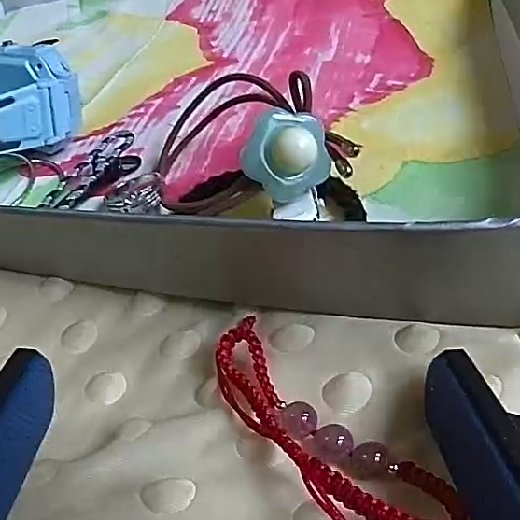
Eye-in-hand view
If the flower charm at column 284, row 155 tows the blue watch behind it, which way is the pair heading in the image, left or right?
right
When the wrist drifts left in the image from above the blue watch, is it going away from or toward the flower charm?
away from
